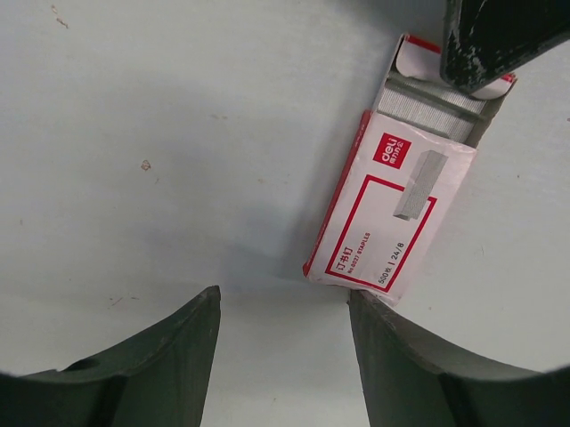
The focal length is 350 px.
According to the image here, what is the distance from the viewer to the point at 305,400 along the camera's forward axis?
0.596 ft

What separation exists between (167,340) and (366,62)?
101 mm

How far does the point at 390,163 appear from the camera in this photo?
0.111 m

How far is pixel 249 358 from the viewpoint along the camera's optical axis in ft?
0.559

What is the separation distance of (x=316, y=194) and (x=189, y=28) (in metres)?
0.069

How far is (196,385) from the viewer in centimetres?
11.5

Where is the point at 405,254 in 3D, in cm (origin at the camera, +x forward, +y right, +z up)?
(12.4, 4.2, -1.4)

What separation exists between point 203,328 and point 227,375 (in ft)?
0.216

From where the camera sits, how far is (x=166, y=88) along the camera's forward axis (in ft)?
0.382

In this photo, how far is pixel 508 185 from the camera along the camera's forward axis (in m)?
0.124

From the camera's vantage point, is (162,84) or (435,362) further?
(162,84)

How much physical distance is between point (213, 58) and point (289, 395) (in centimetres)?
16.2

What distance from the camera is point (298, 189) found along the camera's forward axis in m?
0.129

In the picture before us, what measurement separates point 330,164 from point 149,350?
82 millimetres

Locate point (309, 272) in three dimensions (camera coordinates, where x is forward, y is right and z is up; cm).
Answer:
(13.2, 0.8, -2.1)

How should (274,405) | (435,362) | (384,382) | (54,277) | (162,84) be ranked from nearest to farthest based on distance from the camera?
(435,362), (384,382), (162,84), (54,277), (274,405)

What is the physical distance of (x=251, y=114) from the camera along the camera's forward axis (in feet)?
0.388

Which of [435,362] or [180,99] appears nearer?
[435,362]

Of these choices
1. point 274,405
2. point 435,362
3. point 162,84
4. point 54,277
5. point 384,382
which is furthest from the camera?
point 274,405

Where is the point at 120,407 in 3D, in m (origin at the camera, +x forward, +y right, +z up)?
(0.064, -0.031, -0.036)

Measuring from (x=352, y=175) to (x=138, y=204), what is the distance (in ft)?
0.274

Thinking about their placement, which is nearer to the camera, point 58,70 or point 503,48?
point 503,48

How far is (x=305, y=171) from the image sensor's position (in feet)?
0.413
